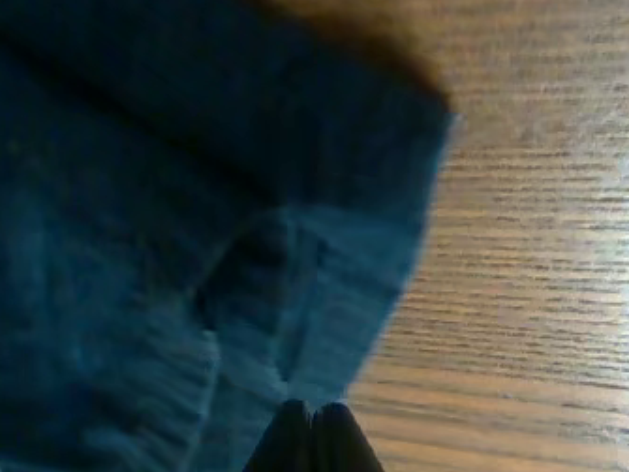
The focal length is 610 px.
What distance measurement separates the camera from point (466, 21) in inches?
3.30

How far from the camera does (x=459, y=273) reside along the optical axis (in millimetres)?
112

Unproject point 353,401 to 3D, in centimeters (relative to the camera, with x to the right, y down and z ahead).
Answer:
(0.9, 3.8, 14.3)

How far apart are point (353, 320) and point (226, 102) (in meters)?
0.05

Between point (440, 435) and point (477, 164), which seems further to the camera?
point (440, 435)

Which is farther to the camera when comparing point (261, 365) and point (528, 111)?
point (261, 365)

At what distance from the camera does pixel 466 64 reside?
8.8 centimetres

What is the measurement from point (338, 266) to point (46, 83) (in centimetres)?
6.2

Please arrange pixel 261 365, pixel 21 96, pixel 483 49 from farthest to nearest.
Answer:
pixel 261 365, pixel 21 96, pixel 483 49

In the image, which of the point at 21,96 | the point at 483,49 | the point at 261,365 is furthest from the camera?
the point at 261,365

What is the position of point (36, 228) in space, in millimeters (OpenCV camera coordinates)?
(-57, -2, 124)

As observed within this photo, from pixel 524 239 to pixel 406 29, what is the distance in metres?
0.04

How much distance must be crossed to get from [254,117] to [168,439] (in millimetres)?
95

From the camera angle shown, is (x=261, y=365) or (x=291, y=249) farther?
(x=261, y=365)

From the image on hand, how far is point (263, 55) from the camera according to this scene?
94mm

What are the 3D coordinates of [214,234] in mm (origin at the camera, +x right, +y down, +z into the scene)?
(-18, 0, 113)

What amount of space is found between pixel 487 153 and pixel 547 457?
81 mm

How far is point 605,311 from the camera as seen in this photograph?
0.11 m

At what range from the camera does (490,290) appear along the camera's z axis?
113 mm

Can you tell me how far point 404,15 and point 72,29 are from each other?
5.4 cm

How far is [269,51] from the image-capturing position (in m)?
0.09

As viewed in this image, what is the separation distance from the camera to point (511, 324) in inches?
4.60

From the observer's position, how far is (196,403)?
5.78 inches
